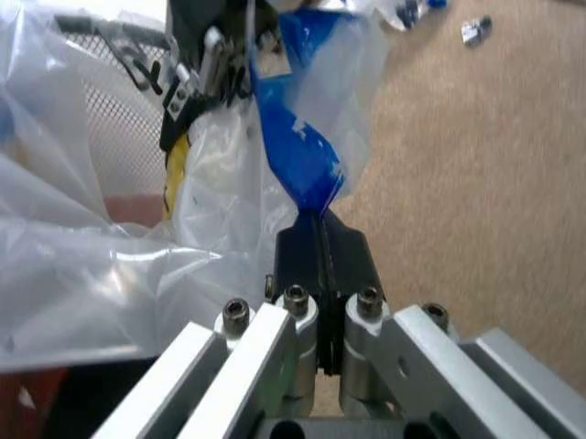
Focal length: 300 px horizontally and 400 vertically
**Along the viewing direction, how far away is the bag seen at <307, 174>, in cm? Format: JSON**
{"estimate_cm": 13}

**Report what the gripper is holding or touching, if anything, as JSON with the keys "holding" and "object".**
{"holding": true, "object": "crumpled blue and clear plastic wrapper"}

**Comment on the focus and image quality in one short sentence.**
The image is somewhat soft and grainy, with bright glare on the plastic and metal.

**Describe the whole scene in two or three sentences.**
A gripper with black fingertips and silver metal arms pinches a crumpled piece of blue and clear plastic above a beige, carpet-like floor. On the left, translucent plastic is draped around a dark mesh container, with another black and metal mechanism near the top. Small shiny scraps lie on the floor toward the top right.

**Estimate how far from the lens the spot at pixel <500, 147> is. I need it in cm. Format: JSON**
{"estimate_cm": 45}

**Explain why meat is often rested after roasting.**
Resting lets the juices settle so that less is lost when the meat is carved.

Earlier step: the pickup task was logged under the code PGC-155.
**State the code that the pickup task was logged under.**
PGC-155

